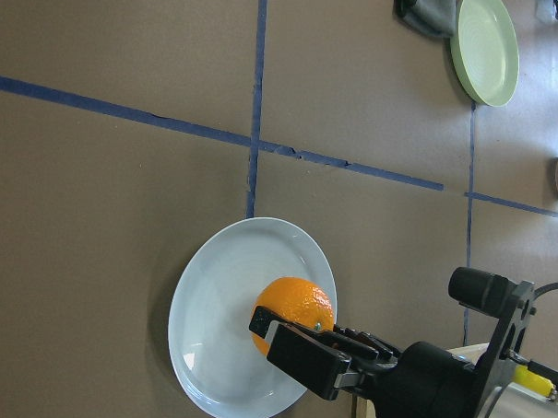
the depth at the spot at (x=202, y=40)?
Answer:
391 millimeters.
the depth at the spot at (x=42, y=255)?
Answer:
309 millimeters.
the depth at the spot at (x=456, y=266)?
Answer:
631 millimeters.
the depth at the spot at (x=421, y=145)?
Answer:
587 millimeters.
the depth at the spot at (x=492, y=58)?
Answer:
702 millimeters.
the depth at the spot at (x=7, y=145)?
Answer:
298 millimeters.
